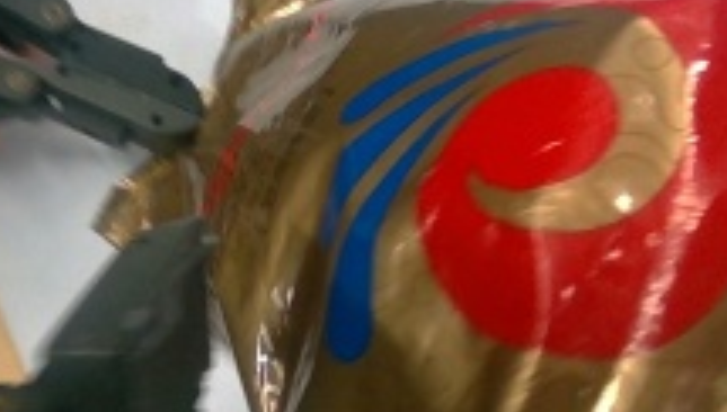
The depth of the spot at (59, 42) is 20.1 cm.
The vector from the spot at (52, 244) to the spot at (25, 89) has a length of 5.7 cm.
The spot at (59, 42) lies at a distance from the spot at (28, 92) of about 1.9 cm.
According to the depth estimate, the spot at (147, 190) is 19.9 cm from the camera.
